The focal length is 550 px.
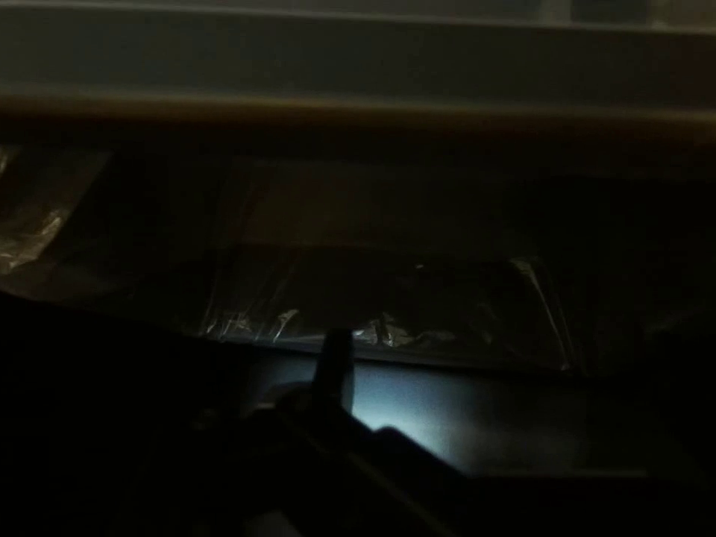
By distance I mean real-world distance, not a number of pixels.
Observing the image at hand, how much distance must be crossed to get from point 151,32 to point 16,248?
0.773 ft

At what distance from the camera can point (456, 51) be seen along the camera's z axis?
3.50 inches

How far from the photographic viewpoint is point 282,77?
0.304 ft

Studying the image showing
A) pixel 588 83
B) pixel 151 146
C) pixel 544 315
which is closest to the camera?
pixel 588 83

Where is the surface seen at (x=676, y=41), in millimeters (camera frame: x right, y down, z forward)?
(51, -36, 84)

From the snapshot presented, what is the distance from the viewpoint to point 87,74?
0.099 metres

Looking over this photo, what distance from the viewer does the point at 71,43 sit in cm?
10.1

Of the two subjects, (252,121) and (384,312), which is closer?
(252,121)

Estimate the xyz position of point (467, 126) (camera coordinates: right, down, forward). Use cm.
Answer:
(1.8, -2.3, 8.9)

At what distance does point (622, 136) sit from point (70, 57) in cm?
9.5

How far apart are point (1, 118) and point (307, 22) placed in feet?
0.200

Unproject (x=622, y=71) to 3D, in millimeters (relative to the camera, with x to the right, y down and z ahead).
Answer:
(42, -31, 84)

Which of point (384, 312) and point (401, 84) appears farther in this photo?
point (384, 312)

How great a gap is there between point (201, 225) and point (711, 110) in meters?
0.413

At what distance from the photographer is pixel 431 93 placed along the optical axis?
8.8 cm

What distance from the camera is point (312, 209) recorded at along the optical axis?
0.495m

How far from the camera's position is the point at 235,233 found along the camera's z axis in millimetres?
496

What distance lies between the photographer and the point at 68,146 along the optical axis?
11.5 centimetres

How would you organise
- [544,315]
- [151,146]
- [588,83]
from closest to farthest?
[588,83], [151,146], [544,315]

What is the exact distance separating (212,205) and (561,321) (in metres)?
0.306

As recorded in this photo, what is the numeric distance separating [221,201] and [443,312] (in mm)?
210

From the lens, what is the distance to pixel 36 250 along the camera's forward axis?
29.7 cm
